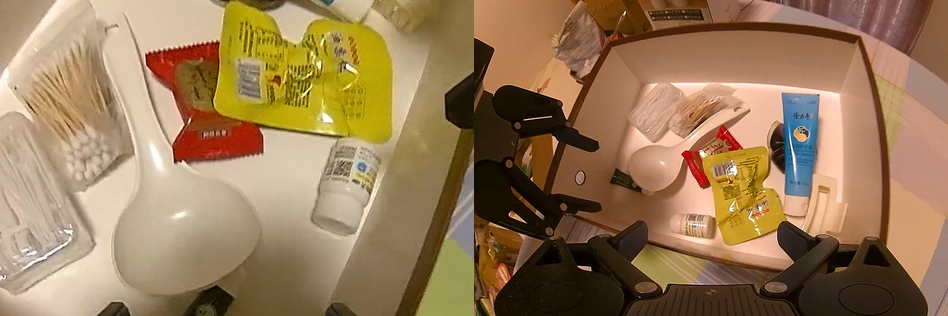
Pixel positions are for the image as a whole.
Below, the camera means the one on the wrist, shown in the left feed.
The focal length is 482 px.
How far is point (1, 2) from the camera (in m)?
0.235
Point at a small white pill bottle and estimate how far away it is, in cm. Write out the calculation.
Position in the image: (345, 186)
Opposite edges: (320, 177), (372, 195)
Span in pixels = sqrt((372 - 320)**2 + (195 - 177)**2) = 55 px
Actual span ~ 2.8 cm
Depth = focal length * actual span / span in pixels = 482 * 2.8 / 55 = 24.5 cm
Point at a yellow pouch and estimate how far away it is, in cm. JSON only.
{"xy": [301, 79], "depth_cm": 26.2}
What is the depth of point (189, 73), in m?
0.251
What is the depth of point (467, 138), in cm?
15.6
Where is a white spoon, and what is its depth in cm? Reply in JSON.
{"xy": [174, 225], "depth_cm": 23.7}
